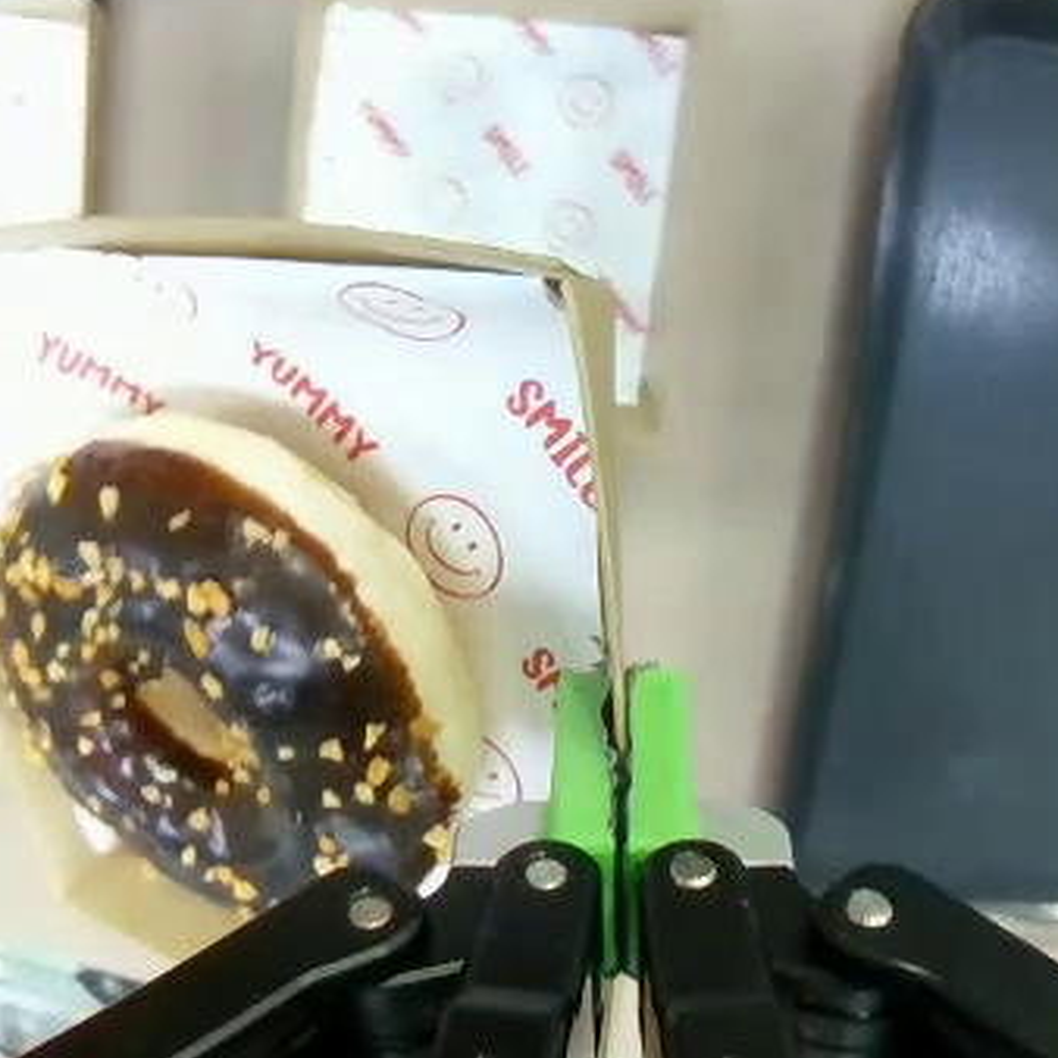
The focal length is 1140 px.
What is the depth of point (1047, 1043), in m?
0.077
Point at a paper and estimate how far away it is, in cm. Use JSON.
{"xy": [505, 133], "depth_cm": 37.7}
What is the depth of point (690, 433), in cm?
40.5
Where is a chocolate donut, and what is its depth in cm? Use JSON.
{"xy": [233, 665], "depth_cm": 15.1}
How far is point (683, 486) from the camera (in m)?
0.411
